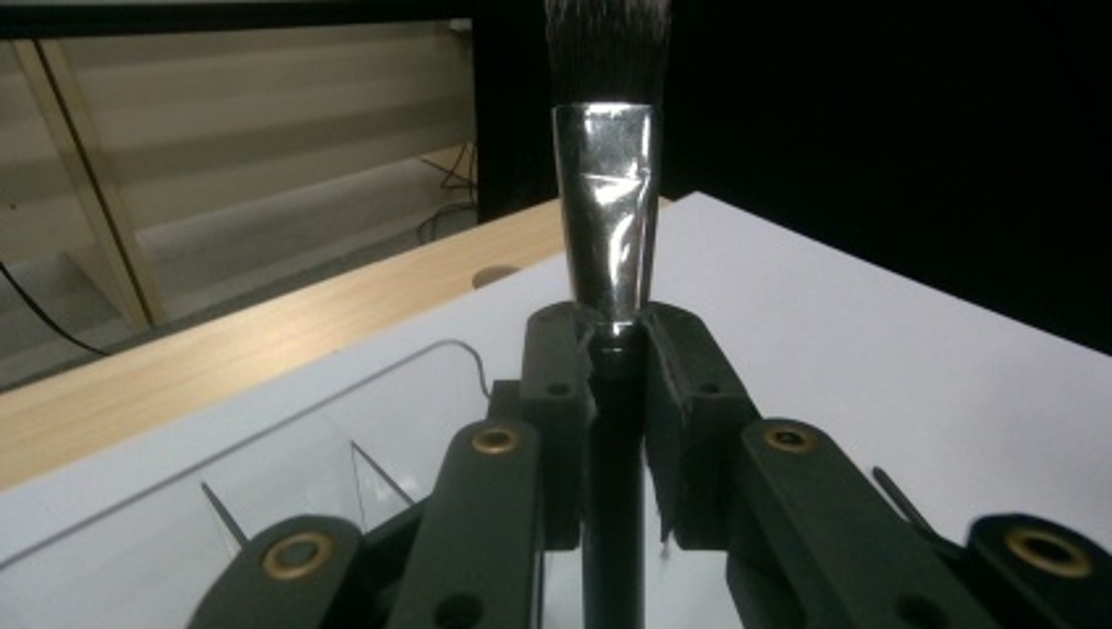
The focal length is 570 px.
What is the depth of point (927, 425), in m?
0.332
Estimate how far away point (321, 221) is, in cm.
177.5
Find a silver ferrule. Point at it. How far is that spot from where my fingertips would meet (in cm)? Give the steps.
Where the fingertips would meet: at (605, 352), depth ≈ 11.4 cm
Silver ferrule: at (607, 134), depth ≈ 8.1 cm
Forward = object depth - fingertip depth = 8.1 - 11.4 = -3.3 cm
Right of the fingertips ≈ -0.2 cm
Down from the fingertips ≈ -3.3 cm
Distance = sqrt(forward^2 + right^2 + down^2) = sqrt((-3.3)^2 + (-0.2)^2 + (-3.3)^2) = 4.7 cm
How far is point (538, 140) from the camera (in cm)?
140.6
